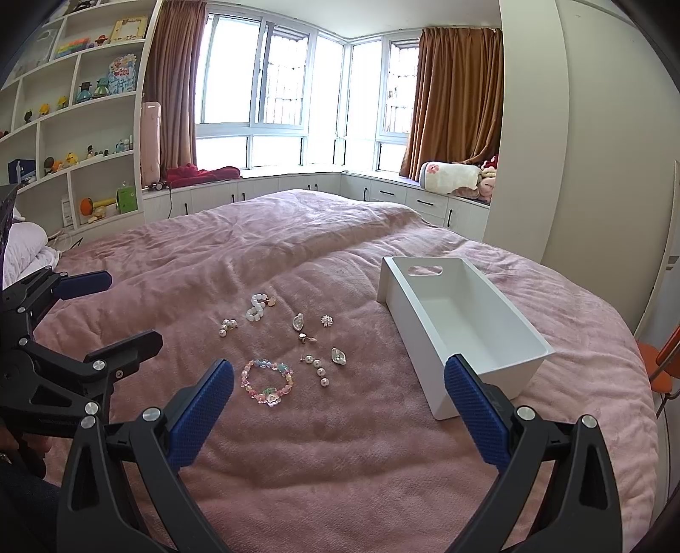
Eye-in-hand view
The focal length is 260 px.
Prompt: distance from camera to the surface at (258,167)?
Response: It's roughly 2.299 m from the lens.

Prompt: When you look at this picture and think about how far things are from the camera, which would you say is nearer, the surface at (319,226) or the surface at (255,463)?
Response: Looks like the surface at (255,463).

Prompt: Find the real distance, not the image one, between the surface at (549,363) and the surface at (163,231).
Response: My estimate is 1.240 m.

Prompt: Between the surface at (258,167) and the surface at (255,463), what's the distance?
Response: About 2.560 m, straight-line.

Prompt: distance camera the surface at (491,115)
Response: About 1.524 m.

